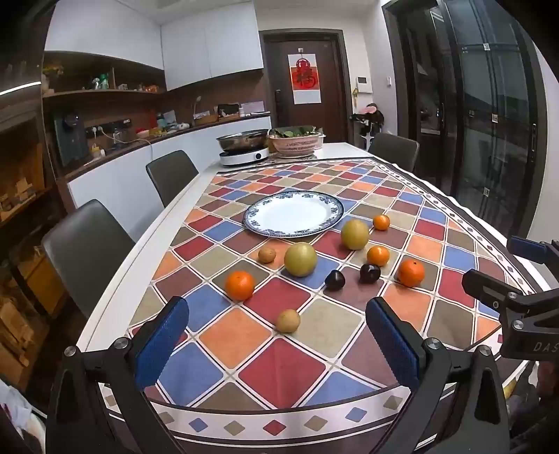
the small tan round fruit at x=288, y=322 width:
2.7 centimeters
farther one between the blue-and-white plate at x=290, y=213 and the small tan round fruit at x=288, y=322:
the blue-and-white plate
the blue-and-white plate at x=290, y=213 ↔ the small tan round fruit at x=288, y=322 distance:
29.6 centimeters
